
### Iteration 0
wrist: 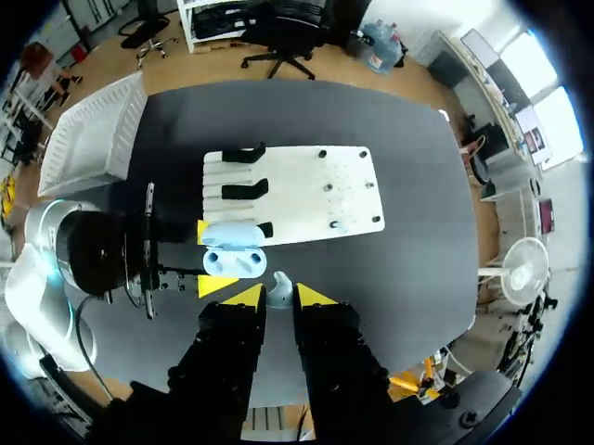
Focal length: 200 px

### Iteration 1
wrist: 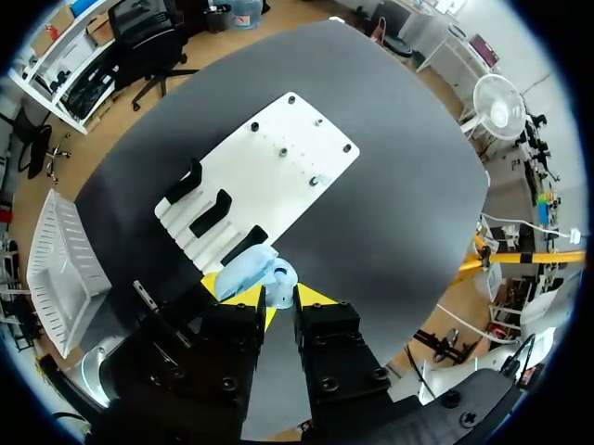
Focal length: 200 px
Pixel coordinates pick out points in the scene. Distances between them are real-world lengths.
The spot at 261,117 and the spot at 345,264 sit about 25.8 centimeters from each other.
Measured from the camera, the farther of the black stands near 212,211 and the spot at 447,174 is the spot at 447,174.
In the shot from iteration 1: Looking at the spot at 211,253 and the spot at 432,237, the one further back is the spot at 432,237.
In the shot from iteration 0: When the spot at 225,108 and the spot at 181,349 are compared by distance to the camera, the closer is the spot at 181,349.
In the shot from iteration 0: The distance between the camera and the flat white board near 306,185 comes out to 31.0 centimeters.
